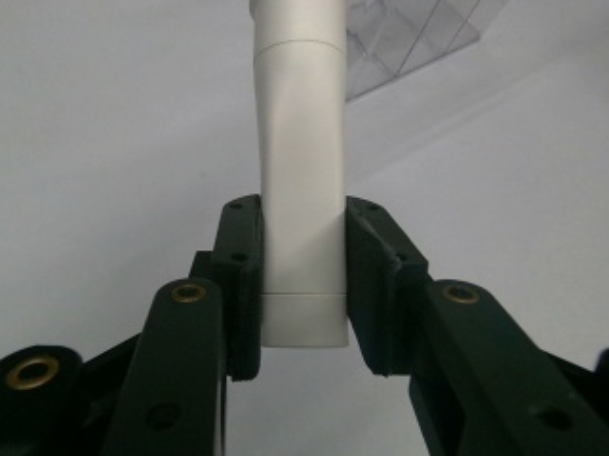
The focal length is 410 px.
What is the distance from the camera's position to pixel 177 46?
21.4cm

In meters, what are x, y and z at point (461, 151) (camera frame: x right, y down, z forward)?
(0.082, -0.041, 0.225)

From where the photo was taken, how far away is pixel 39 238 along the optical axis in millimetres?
154

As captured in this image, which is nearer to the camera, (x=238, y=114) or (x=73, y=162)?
(x=73, y=162)

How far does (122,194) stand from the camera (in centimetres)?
17.0

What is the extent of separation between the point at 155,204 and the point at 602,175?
23.9 centimetres

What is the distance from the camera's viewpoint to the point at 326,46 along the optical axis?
0.284 feet

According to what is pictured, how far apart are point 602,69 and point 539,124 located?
0.279 ft

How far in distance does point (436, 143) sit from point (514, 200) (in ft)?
0.159

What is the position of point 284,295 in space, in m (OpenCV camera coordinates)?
(-0.004, 0.014, 0.085)

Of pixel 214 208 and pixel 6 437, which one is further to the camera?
pixel 214 208

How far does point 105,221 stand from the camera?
163mm

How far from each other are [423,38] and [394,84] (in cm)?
2.7

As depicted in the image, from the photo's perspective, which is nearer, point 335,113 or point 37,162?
point 335,113

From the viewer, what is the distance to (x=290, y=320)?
0.278ft

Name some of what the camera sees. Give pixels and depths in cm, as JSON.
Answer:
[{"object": "smooth white tube", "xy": [301, 190], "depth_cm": 8.3}]

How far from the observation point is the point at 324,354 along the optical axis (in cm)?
16.1

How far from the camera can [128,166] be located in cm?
17.7
